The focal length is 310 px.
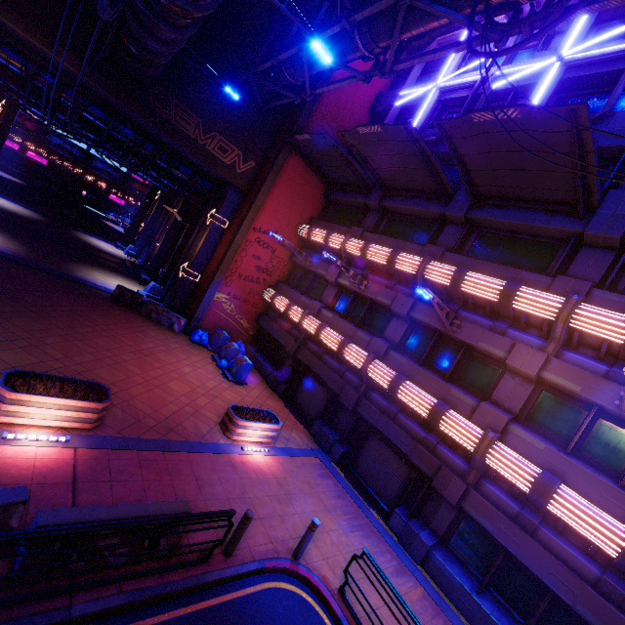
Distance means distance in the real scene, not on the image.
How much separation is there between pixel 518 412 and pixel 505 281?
4250mm

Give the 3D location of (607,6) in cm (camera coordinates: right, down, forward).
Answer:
(608, -630, 643)

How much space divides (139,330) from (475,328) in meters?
15.1

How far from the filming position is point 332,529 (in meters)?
9.36

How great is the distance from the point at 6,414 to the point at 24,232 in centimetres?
2006

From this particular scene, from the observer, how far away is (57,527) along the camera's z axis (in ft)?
14.5

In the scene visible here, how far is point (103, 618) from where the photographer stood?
4957 millimetres

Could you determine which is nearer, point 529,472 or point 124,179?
point 529,472

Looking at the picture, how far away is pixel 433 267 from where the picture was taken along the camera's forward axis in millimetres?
12523

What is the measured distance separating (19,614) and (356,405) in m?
10.9

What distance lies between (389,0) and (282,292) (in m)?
14.1

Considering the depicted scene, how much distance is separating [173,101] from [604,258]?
63.9 ft

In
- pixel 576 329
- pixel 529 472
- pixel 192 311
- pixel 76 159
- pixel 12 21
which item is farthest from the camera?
pixel 76 159

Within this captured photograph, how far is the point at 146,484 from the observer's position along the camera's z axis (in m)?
7.45

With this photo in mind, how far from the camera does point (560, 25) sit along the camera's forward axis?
13.0 m

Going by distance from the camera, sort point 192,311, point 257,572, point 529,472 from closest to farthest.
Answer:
1. point 257,572
2. point 529,472
3. point 192,311

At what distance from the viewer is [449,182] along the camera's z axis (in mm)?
13055

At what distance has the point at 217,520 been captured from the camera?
619cm

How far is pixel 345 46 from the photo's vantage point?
11203mm

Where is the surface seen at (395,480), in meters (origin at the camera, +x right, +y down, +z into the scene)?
(3.14, 6.41, 11.88)

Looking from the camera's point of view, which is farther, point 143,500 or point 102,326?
point 102,326

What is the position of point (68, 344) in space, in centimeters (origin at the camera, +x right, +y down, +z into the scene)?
(-878, 114, 1127)

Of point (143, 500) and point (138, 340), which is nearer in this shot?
point (143, 500)
